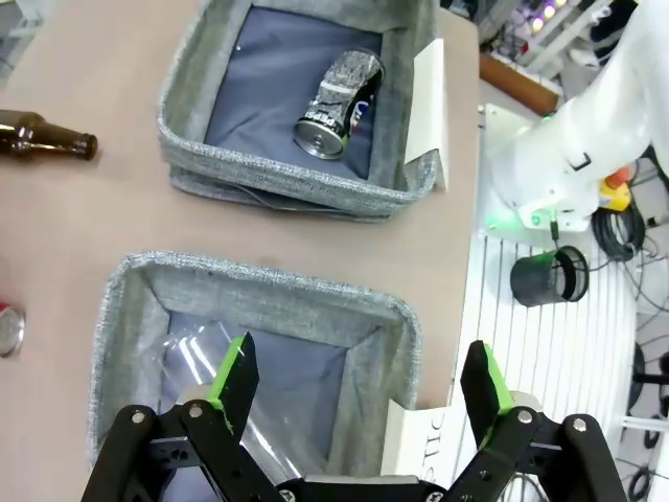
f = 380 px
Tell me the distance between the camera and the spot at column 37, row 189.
24.6 cm
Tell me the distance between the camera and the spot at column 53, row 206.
25.0 cm
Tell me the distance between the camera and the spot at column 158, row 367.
24.3 cm
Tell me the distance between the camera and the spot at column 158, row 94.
28.3 cm
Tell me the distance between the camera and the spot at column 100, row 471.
6.8 cm
